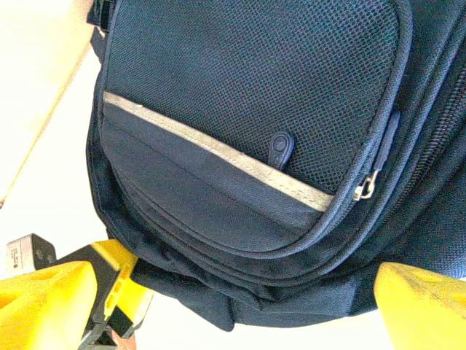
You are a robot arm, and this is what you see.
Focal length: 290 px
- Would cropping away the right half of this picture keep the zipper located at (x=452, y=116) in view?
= no
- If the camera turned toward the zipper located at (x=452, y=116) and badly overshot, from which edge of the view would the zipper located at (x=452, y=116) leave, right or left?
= left
